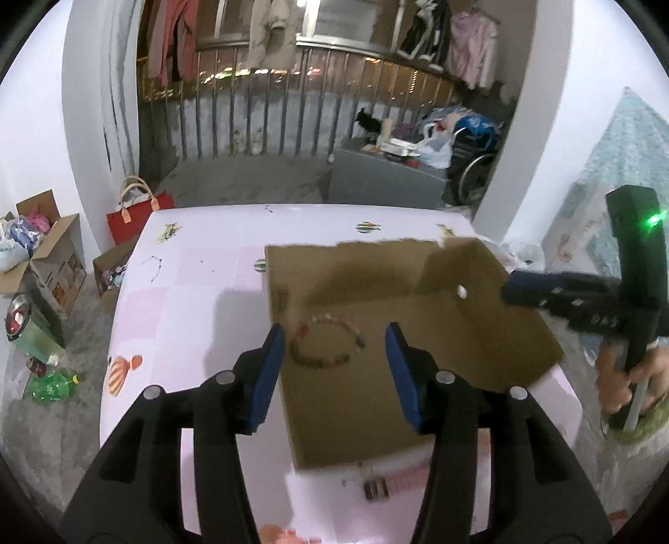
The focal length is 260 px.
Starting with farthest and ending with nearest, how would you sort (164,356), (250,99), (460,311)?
(250,99), (460,311), (164,356)

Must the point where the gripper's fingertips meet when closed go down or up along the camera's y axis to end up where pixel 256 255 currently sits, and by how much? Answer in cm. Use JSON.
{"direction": "up", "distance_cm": 5.2}

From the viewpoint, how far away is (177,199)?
140.1cm

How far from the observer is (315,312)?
35.0 cm

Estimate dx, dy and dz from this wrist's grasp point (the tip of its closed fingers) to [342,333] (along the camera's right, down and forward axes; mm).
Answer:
(7, 55, 203)

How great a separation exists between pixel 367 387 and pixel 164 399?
0.845 ft

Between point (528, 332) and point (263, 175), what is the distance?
184.7cm

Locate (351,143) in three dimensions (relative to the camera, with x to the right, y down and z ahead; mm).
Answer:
(78, -649, 1257)

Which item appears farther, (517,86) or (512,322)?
(517,86)

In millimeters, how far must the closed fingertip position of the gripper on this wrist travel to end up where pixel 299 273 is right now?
183

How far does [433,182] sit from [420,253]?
35.32 inches

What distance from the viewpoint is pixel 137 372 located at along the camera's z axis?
0.756 ft

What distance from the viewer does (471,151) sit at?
1449mm

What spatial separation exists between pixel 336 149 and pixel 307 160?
98.9 cm

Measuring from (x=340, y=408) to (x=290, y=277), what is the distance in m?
0.165

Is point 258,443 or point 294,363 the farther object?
point 294,363

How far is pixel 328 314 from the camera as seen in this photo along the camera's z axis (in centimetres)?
35.0

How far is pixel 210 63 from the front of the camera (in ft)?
4.492

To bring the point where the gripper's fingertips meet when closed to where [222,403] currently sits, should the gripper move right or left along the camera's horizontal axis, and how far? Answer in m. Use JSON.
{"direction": "left", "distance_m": 0.034}

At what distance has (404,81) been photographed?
1790mm

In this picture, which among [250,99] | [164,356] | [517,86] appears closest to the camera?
[164,356]

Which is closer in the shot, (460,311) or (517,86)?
(460,311)

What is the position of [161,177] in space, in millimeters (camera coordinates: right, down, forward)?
(-1369, -691, 1571)

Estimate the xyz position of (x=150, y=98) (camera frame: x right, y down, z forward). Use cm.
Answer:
(-156.1, -140.3, 136.9)

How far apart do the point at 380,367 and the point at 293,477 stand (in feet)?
0.563

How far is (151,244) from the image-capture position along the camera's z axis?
0.402 meters

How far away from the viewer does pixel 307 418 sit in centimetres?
24.2
